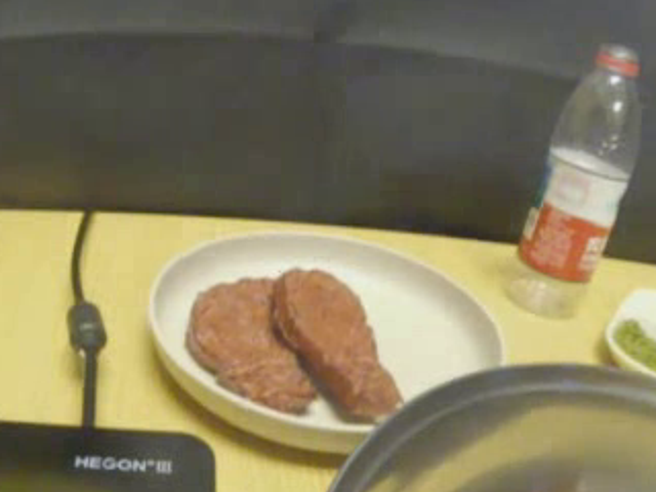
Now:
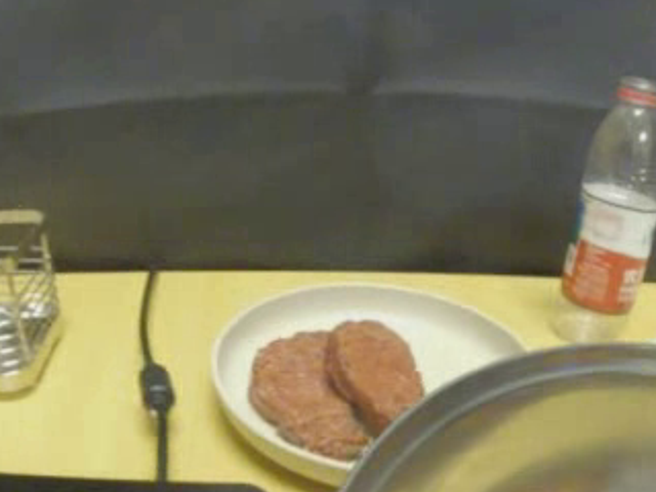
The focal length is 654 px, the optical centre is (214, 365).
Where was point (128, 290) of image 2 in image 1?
[61, 228]
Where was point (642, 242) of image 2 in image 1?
[607, 211]
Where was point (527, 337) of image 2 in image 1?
[487, 303]
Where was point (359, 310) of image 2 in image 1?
[308, 259]
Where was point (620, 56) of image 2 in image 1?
[596, 28]
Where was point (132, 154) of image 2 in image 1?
[77, 89]
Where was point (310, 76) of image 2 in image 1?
[273, 20]
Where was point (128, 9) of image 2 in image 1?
out of view
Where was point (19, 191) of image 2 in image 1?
out of view
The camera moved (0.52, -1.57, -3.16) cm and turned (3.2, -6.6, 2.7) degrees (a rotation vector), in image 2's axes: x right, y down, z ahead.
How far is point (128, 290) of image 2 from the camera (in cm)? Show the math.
Match in image 1: (61, 228)
Lens distortion: too large to triangulate
Depth: about 55.9 cm
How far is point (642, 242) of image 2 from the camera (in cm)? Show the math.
Match in image 1: (607, 211)
Lens distortion: too large to triangulate
Depth: about 39.7 cm
